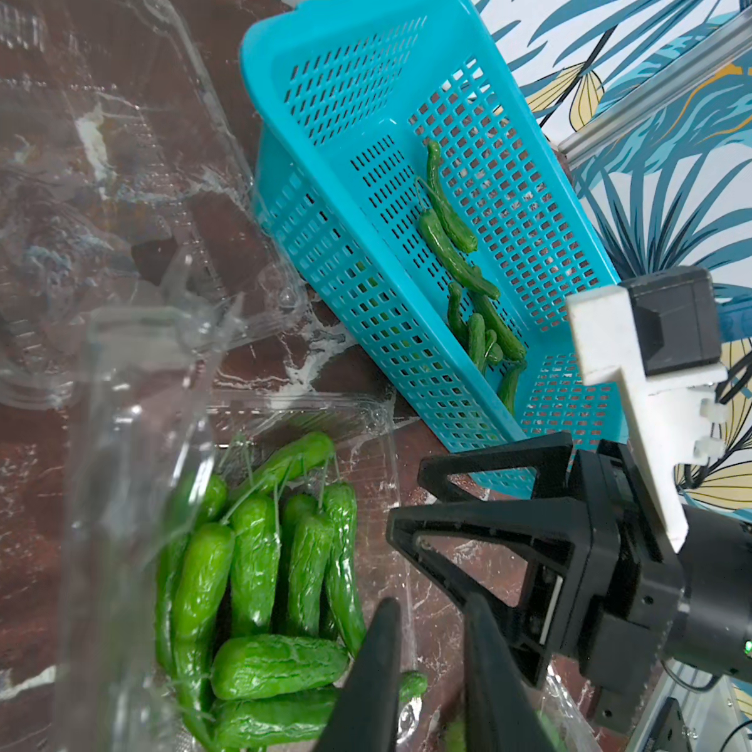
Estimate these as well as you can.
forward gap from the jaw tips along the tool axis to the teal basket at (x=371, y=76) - 32 centimetres
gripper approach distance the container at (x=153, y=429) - 12 centimetres
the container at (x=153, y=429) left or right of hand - Left
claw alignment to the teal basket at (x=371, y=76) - Left: 4 centimetres / up: 13 centimetres
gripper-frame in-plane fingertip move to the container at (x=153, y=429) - Left: 14 centimetres / down: 4 centimetres
